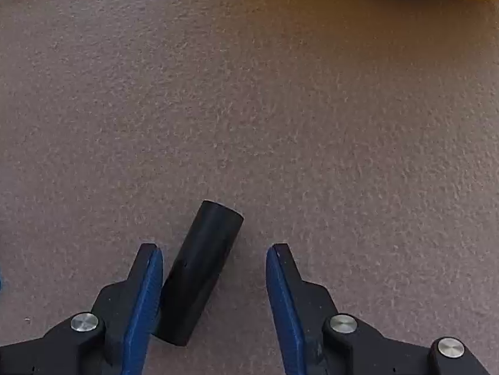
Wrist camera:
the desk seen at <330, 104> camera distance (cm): 15
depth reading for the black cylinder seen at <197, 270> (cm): 12
